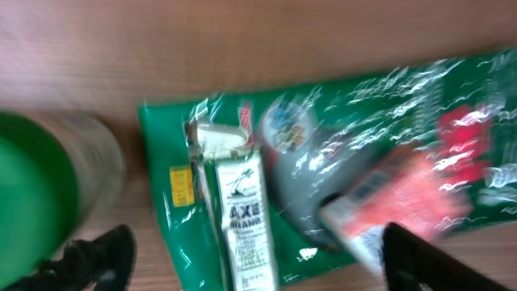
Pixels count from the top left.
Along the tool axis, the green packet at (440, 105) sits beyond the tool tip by 10 cm.
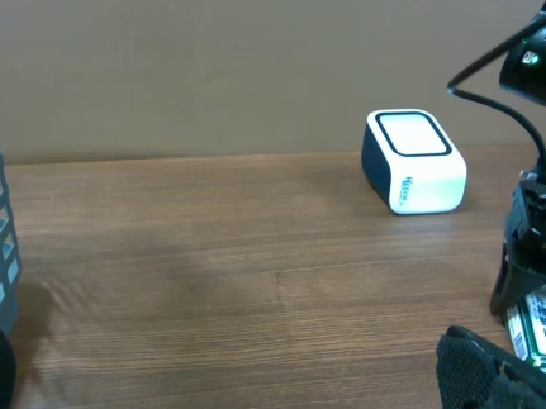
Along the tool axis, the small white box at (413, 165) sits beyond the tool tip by 35 cm.
